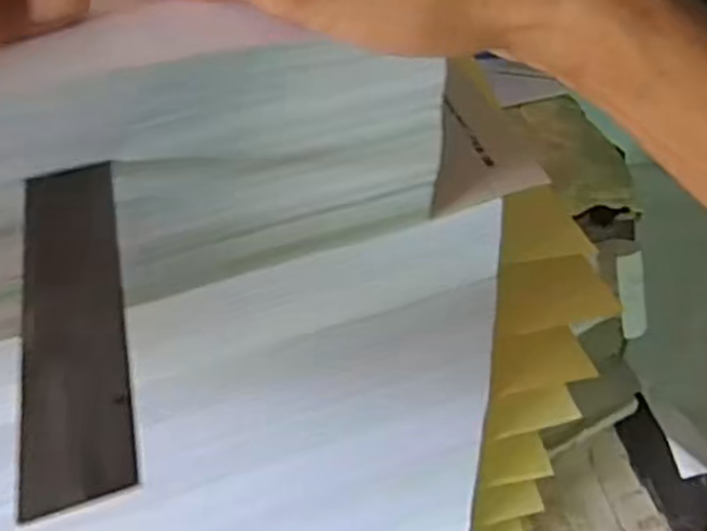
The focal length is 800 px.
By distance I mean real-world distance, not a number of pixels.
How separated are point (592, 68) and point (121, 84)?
12.6 centimetres

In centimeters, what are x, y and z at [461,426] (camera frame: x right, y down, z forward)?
(6.1, 8.4, 45.5)

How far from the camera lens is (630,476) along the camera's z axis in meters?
0.794

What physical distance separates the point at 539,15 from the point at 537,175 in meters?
0.130

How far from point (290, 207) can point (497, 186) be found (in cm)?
8.9

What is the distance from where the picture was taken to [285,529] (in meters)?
0.544

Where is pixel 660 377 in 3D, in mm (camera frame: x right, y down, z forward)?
(351, 123, 911)

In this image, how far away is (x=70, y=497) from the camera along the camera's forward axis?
17.0 cm

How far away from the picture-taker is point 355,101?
249 millimetres

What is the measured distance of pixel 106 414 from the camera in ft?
0.599

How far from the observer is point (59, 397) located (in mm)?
185

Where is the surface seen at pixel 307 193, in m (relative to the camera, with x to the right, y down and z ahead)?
(-0.015, -0.027, 0.282)

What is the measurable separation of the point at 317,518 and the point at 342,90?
34.5cm

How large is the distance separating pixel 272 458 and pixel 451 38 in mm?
275

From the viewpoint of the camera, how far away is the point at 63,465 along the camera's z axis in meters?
0.175

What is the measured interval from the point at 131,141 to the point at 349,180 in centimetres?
8.1

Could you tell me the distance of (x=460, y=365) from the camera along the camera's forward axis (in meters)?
0.404

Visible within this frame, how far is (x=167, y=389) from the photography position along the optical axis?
34.7 centimetres
